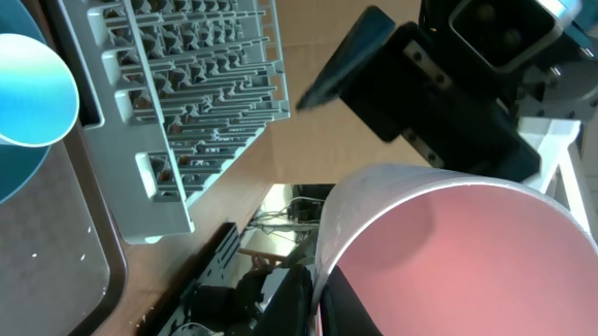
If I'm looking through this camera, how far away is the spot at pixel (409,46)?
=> 20.7 cm.
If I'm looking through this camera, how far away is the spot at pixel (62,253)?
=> 35.4 cm.
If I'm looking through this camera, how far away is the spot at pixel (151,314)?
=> 48.3 cm.
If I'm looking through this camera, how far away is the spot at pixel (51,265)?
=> 34.3 cm.
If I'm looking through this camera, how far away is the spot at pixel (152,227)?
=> 41.3 cm.
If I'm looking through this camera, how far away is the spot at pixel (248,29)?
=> 71.8 cm.
